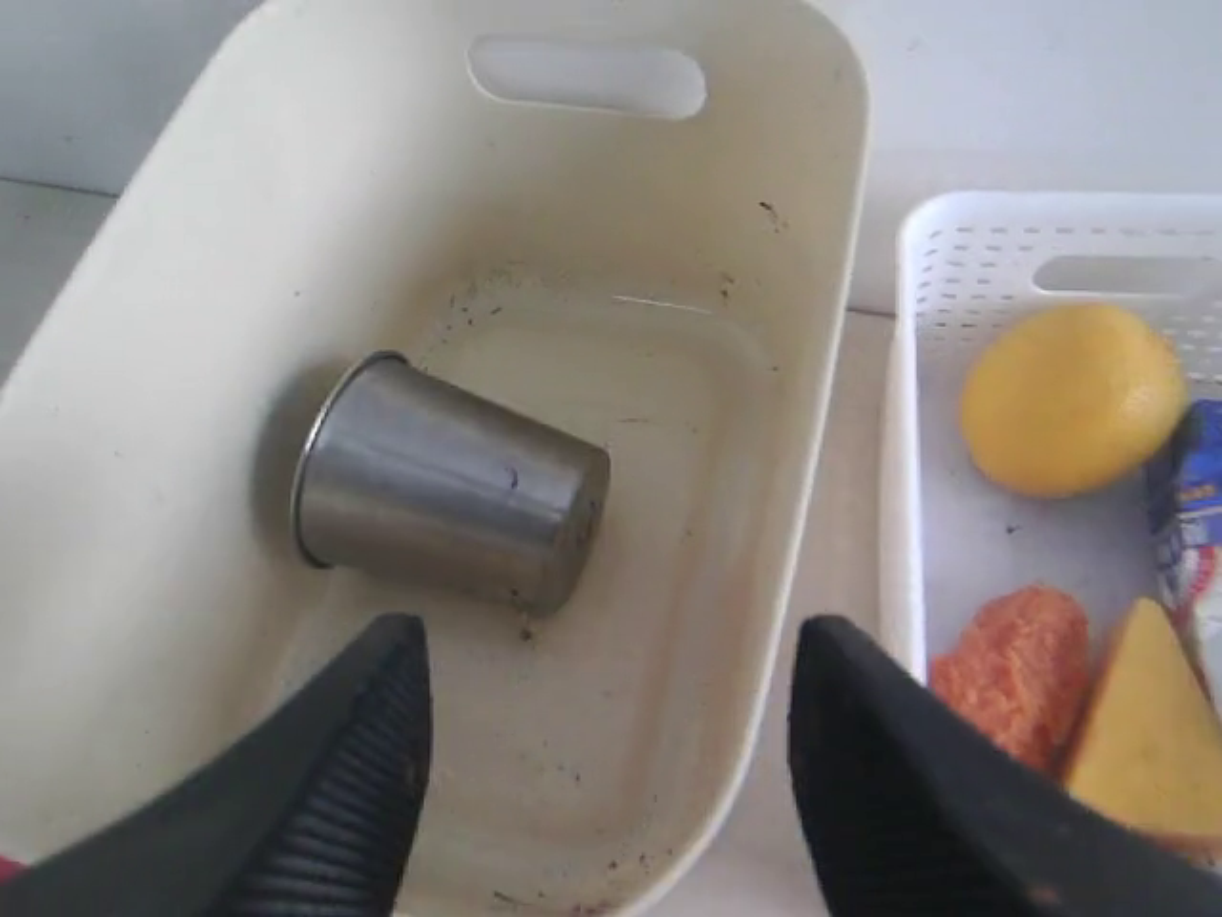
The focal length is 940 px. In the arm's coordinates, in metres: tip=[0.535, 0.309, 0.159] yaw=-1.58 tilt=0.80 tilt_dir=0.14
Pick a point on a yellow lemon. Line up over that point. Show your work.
Yellow lemon: pixel (1075, 396)
Spot straight below the gripper: (687, 786)
Offset right in the picture ≈ 0.119 m
Offset up in the picture ≈ 0.106 m
Picture right, in the arm's axes = (cos(yaw), sin(yaw)) = (cos(-1.58), sin(-1.58)) = (-0.009, -1.000)
Picture up, in the arm's axes = (-sin(yaw), cos(yaw)) = (1.000, -0.009)
Move = offset right * picture right + offset up * picture up = 0.119 * (-0.009, -1.000) + 0.106 * (1.000, -0.009) = (0.105, -0.120) m
Target = tip + move = (0.535, 0.309) + (0.105, -0.120) = (0.640, 0.189) m
Distance to move = sqrt(0.105^2 + (-0.120)^2) = 0.159 m
Lined up already (within 0.02 m)? 0.159 >= 0.02, so no
